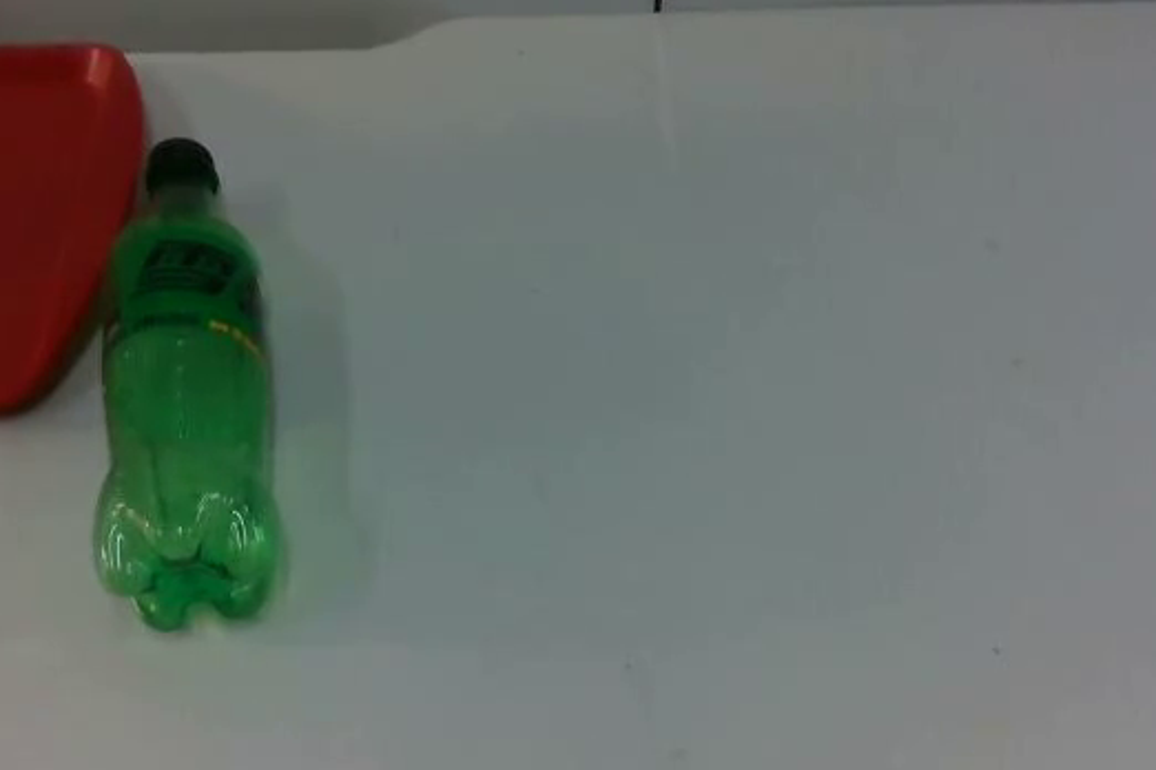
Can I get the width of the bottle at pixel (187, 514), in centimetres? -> 5.9 cm or so.
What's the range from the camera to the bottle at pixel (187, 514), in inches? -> It's 17.6 in away.
